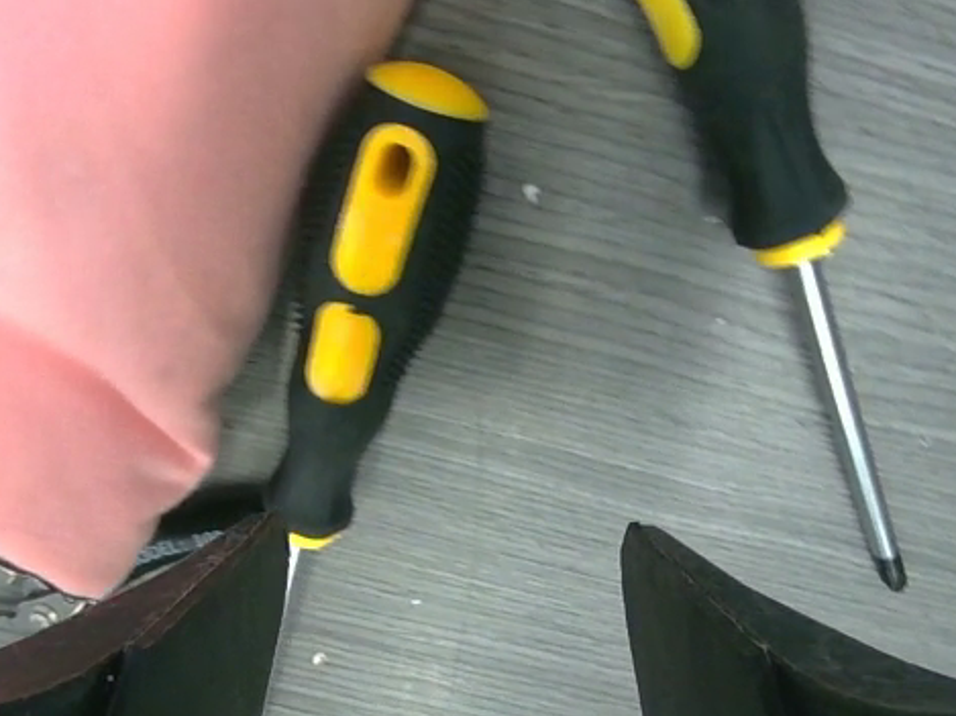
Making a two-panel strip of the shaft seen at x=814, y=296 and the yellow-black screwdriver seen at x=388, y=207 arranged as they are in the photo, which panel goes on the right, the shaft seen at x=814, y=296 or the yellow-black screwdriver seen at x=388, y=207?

the shaft

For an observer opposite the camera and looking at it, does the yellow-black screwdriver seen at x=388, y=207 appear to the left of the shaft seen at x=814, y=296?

no

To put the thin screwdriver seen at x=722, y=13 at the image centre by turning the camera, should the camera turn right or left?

right

